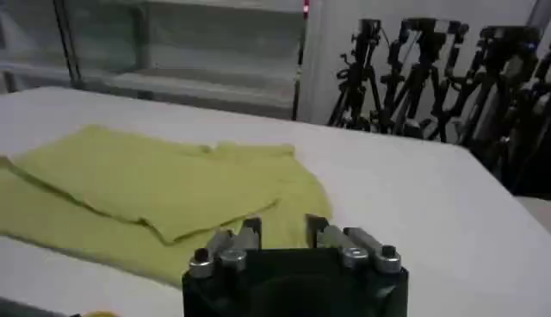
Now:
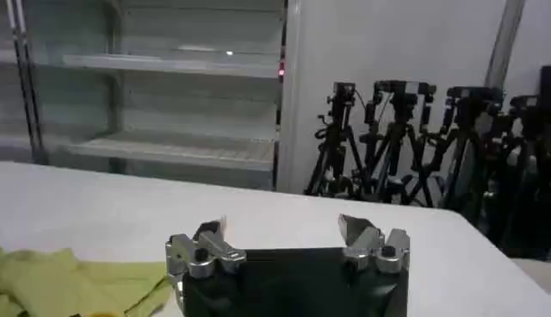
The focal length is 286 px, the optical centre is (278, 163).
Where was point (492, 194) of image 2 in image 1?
[508, 139]
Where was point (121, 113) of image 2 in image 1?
[148, 48]
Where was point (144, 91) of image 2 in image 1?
[169, 26]
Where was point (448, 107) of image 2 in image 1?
[479, 49]
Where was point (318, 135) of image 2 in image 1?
[339, 75]
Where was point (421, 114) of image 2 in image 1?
[448, 56]
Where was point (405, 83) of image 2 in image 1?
[434, 21]
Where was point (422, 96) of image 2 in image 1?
[451, 36]
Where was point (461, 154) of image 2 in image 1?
[483, 99]
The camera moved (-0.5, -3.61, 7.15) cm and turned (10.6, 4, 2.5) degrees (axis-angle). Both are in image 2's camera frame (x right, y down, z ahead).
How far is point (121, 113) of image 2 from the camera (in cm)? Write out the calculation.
Match in image 1: (148, 48)
Lens distortion: small
With the camera's turn undone = (148, 48) rotated by (-10.6, -4, -2.5) degrees = (127, 109)
Parallax in x = 127 - 121 = 6 px, too small to triangulate
Depth ~ 154.0 cm
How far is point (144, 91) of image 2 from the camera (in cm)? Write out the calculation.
Match in image 1: (169, 26)
Lens distortion: small
With the camera's turn undone = (169, 26) rotated by (-10.6, -4, -2.5) degrees = (149, 88)
Parallax in x = 149 - 144 = 5 px, too small to triangulate
Depth ~ 150.0 cm
